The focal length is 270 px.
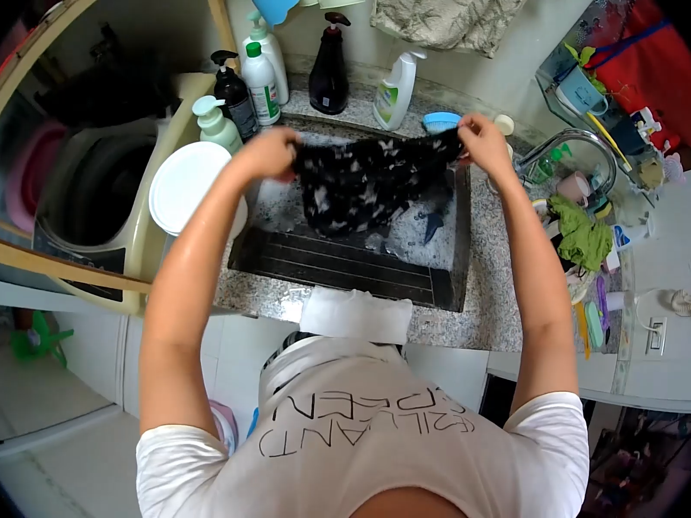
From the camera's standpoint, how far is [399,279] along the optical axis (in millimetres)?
584

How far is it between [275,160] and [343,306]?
29.8 cm

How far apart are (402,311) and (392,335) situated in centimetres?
5.1

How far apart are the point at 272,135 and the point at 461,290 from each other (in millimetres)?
495

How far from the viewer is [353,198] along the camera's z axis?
18.60 inches

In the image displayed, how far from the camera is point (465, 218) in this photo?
0.594 m

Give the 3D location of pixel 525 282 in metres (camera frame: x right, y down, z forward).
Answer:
(0.226, 0.029, 0.278)

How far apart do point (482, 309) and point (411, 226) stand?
0.264m

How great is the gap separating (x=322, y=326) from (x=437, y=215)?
0.406 metres

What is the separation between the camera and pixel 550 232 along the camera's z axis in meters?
0.508

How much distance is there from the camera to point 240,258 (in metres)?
0.558

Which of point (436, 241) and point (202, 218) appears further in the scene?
point (436, 241)

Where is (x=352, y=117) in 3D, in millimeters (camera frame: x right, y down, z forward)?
(18, -347, 587)

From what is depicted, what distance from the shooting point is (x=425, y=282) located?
1.938ft

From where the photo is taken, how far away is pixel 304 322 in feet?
1.571

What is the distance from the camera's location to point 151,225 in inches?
14.77

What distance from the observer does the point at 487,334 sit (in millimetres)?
517

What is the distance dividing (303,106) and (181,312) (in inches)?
22.38

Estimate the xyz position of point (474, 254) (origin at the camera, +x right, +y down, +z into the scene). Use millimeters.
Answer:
(289, -11, 548)
